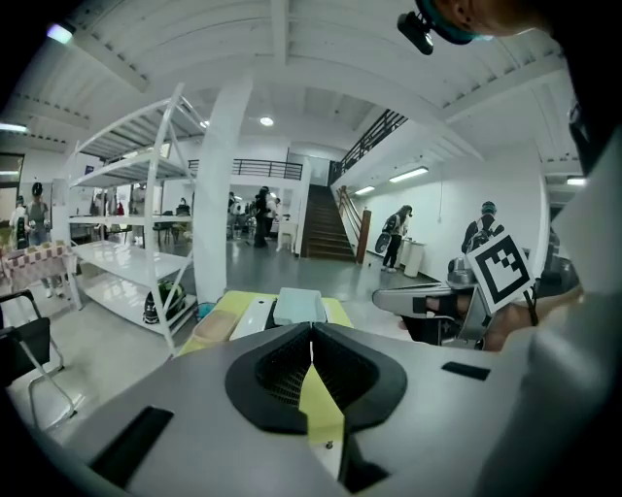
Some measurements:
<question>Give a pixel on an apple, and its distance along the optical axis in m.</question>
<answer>I can't see the apple here.</answer>
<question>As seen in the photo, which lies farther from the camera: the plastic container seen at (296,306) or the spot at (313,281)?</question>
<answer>the spot at (313,281)</answer>
